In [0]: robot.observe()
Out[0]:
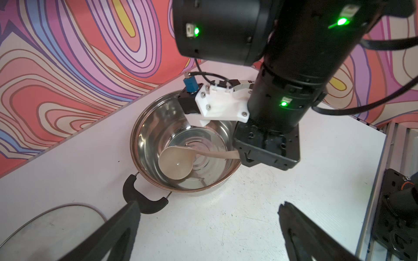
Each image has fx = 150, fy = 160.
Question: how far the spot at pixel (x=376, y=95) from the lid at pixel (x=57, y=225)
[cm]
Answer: 96.3

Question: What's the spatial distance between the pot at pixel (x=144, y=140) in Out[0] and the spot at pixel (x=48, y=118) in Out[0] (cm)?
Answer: 32.4

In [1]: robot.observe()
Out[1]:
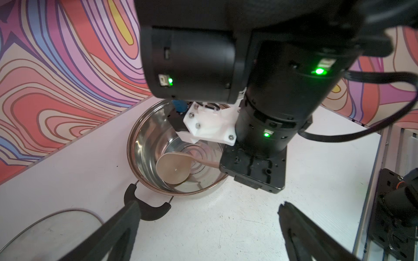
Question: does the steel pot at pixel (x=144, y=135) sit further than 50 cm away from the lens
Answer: Nope

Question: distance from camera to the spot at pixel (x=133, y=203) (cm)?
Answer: 9.0

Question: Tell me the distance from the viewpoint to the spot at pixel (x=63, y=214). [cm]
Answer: 34.3

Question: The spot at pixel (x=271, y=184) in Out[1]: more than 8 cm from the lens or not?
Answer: Yep

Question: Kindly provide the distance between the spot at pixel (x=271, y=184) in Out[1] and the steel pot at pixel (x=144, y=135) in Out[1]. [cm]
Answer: 31.9

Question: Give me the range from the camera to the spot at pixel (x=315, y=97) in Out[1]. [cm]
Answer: 9.4

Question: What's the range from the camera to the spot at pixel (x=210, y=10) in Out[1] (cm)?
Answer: 7.0

